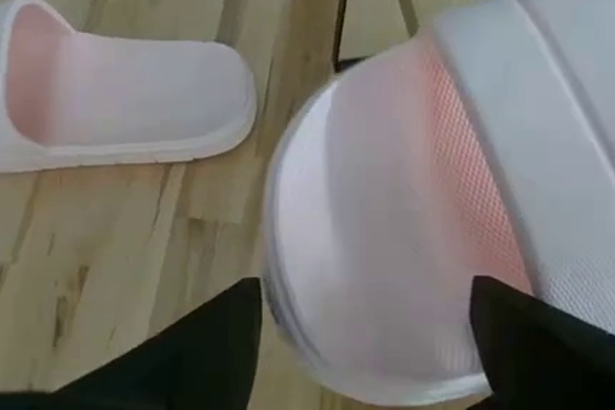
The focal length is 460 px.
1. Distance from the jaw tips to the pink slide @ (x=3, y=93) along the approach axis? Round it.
16 centimeters
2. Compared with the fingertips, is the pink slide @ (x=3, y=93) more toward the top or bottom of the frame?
Top
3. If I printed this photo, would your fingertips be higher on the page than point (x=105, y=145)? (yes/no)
No
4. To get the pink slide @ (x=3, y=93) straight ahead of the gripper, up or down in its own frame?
Up
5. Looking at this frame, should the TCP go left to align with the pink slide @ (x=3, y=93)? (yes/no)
Yes
